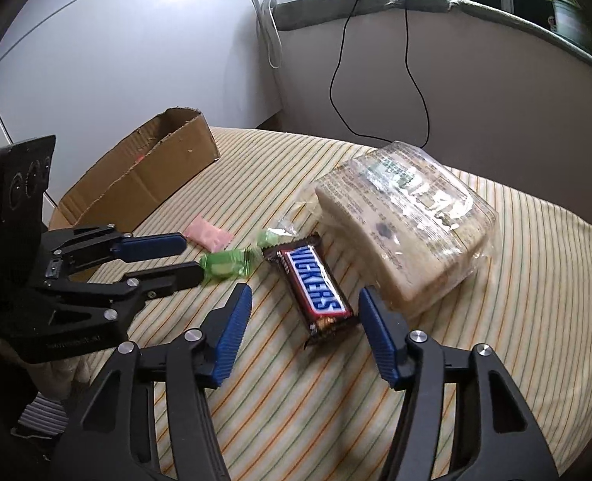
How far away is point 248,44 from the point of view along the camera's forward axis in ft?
1.415

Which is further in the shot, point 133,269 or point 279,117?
point 279,117

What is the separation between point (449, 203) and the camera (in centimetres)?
11.3

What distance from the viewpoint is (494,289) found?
0.111 m

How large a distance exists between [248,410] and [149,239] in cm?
13.4

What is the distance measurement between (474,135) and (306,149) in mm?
397

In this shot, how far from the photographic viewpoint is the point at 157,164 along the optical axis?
0.211 metres

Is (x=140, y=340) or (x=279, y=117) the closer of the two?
(x=140, y=340)

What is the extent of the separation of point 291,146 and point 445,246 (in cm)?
19.6

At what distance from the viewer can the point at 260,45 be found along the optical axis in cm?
45.5

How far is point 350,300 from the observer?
0.452 feet

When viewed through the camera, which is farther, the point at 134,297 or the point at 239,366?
the point at 239,366

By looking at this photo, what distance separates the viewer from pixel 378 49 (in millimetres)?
336

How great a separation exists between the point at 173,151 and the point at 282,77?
458 mm

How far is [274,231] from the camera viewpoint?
0.180 meters

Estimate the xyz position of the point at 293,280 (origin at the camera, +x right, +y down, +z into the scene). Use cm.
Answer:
(-0.1, 2.3, 13.4)

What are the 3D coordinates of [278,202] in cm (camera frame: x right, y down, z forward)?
(-1.4, -3.3, 20.0)

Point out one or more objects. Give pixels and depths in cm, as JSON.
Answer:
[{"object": "green packet", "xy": [227, 265], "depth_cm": 16.8}]
